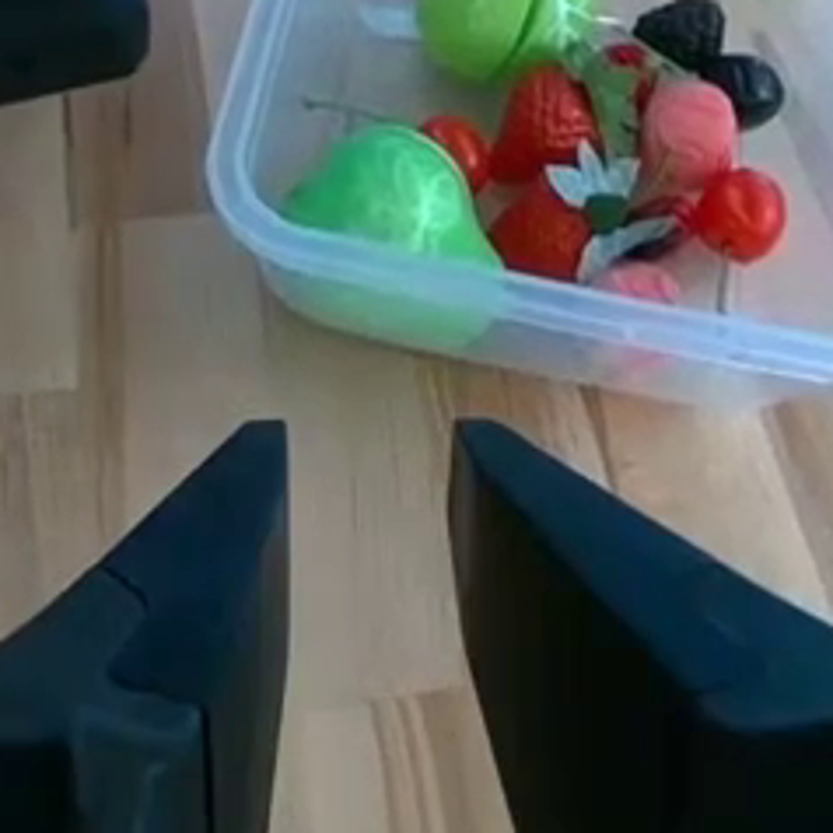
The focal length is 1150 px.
Swinging the camera left or right: which one points it more away from the strawberry at x=547, y=127? left
Gust hitting the strawberry at x=547, y=127 on its centre-facing side: would it move left or right in the photo? right
